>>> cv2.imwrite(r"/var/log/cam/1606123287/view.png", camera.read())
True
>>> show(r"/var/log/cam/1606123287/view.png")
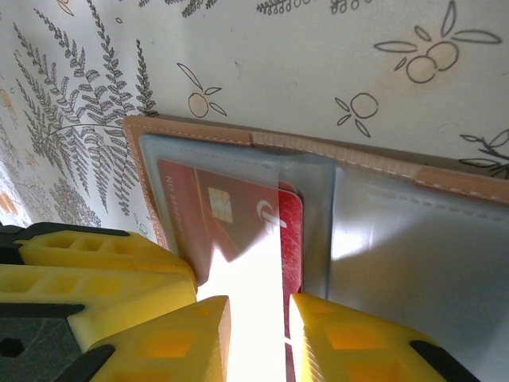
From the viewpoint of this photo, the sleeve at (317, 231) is 78 millimetres away.
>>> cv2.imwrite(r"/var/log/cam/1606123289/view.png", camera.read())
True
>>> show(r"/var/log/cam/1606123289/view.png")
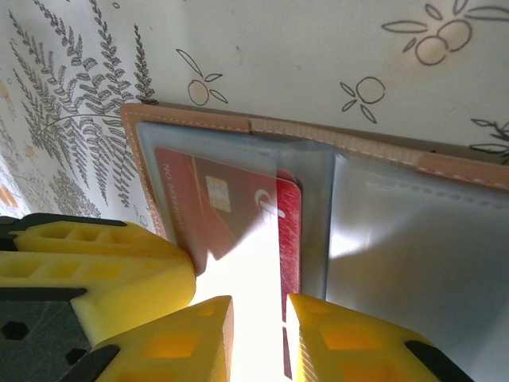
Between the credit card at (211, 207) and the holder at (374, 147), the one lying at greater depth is the credit card.
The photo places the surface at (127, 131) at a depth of 119 millimetres.
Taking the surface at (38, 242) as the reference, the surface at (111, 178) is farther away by 51 millimetres.
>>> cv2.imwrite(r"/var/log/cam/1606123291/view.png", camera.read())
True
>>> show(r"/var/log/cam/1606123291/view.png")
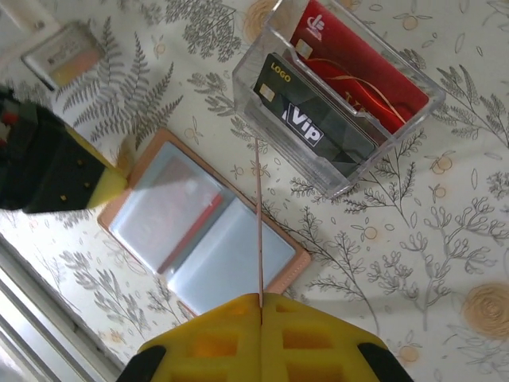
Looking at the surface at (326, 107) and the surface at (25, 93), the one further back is the surface at (25, 93).
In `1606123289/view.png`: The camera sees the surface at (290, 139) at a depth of 78 millimetres.
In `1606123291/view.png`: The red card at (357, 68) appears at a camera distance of 174 millimetres.
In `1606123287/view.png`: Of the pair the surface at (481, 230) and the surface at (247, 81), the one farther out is the surface at (247, 81).
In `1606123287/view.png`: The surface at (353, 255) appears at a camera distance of 76 millimetres.
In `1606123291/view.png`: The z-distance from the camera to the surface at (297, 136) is 211 millimetres.
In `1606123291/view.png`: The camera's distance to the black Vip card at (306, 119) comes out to 198 millimetres.
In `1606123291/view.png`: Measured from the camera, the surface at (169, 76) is 253 millimetres away.
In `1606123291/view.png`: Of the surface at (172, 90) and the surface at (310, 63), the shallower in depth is the surface at (310, 63).
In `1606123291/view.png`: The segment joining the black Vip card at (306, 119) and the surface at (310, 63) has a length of 34 millimetres.
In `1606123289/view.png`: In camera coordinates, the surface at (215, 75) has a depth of 88 millimetres.
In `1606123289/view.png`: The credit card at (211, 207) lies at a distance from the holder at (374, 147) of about 53 millimetres.
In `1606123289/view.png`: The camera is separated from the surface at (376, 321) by 71 millimetres.
